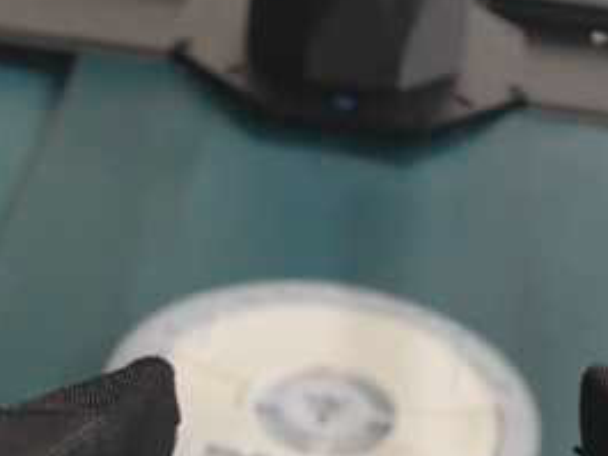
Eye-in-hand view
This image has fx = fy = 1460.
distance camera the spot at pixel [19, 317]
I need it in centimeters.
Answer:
62.3 centimeters
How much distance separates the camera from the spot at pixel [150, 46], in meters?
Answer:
0.834 meters
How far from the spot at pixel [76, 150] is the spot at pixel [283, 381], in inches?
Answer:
7.9 inches
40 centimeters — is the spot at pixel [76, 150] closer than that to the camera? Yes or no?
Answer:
no
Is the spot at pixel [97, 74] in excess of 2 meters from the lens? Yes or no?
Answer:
no
